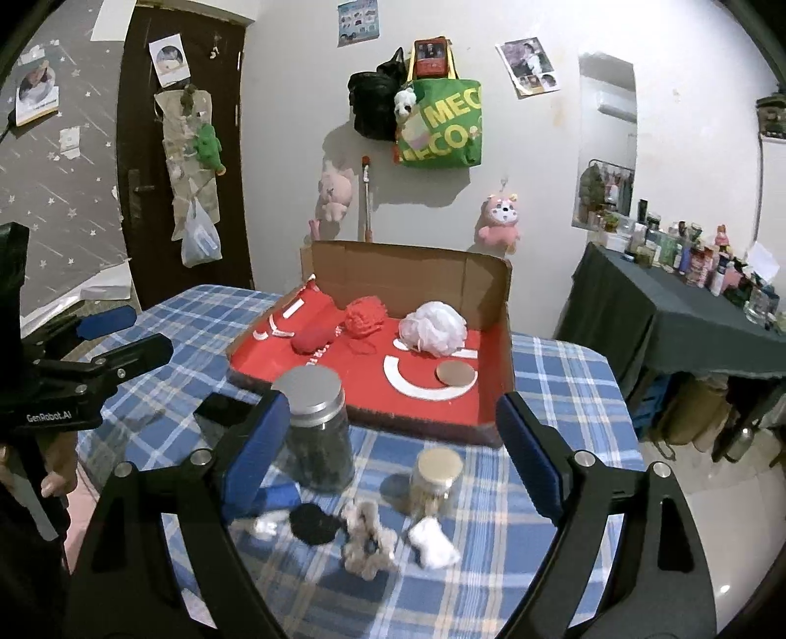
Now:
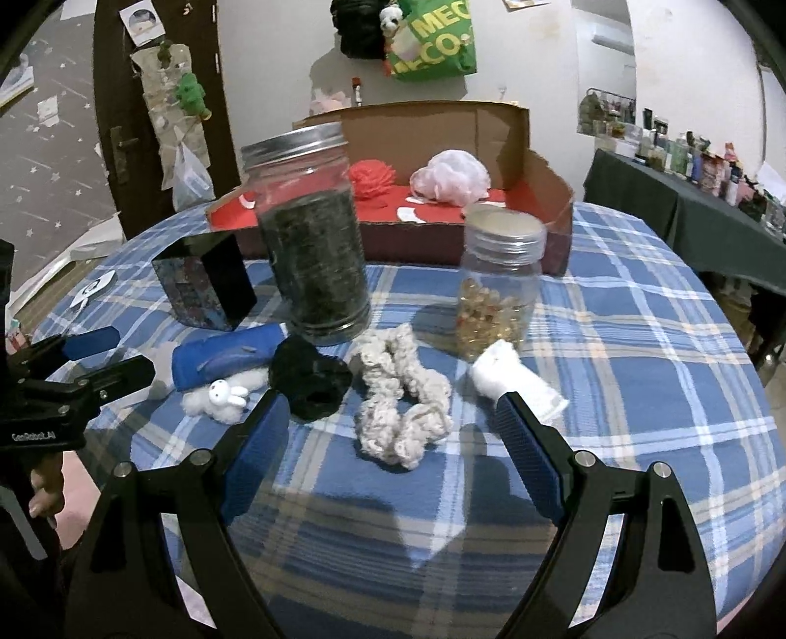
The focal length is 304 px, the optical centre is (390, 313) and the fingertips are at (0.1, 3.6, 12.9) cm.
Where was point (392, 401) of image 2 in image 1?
[363, 545]
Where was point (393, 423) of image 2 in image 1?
[362, 560]
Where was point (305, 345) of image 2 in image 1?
[314, 509]
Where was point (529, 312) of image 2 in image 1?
[460, 487]
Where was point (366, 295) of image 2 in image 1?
[352, 463]
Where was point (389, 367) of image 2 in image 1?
[362, 528]
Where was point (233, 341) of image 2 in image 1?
[265, 495]
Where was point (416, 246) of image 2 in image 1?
[391, 424]
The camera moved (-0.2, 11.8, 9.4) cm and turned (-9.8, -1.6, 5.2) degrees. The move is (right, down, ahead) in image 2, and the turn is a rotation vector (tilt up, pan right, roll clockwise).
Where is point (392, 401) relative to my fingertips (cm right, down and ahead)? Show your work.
Match in image 1: (363, 545)
Lens distortion: too large to triangulate
Estimated depth: about 13.5 cm
Right of the camera = (x - centre x) * depth / focal length = (392 - 390) * 13.5 / 304 = 0.1 cm
Down from the camera = (y - centre y) * depth / focal length = (401 - 313) * 13.5 / 304 = 3.9 cm
Offset = (right, down, depth) - fingertips = (0.1, 3.9, 13.5) - (0.1, 3.6, 12.9) = (0.0, 0.3, 0.6) cm
Between the fingers? yes
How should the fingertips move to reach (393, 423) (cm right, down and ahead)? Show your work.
Match in image 1: (362, 560)
Lens distortion: too large to triangulate
Estimated depth: about 11.9 cm
Right of the camera: about 0.1 cm
Down from the camera: about 4.5 cm
Offset = (right, down, depth) - fingertips = (0.1, 4.5, 11.9) - (0.1, 3.6, 12.9) = (0.0, 0.9, -1.0) cm
Between the fingers? yes
